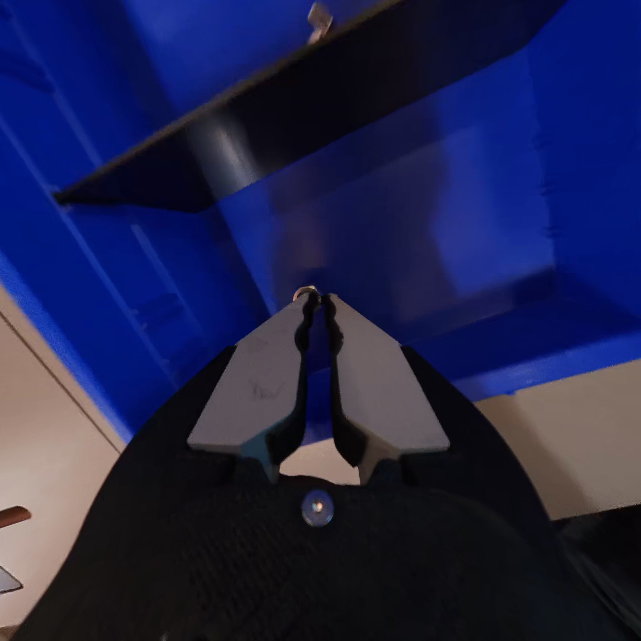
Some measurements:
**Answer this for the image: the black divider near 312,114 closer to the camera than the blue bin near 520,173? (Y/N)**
Y

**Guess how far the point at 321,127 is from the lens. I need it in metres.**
~0.118 metres

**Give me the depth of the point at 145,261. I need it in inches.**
~4.6 inches

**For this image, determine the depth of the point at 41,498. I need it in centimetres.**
~27.1 centimetres

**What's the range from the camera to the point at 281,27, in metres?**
~0.129 metres

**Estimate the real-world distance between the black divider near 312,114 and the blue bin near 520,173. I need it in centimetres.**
~11.4 centimetres

